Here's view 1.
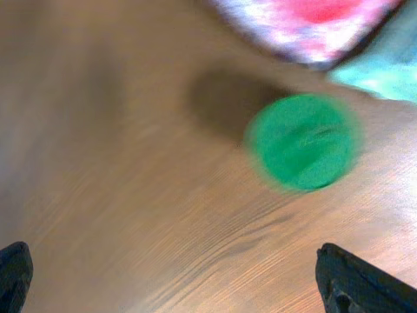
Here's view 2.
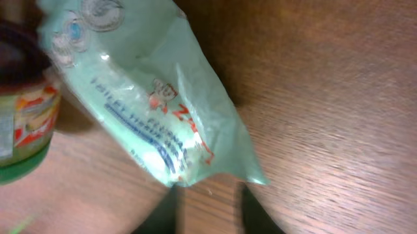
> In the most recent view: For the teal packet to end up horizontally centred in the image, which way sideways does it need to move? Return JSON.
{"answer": "right"}
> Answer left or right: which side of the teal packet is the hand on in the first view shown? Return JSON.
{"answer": "left"}
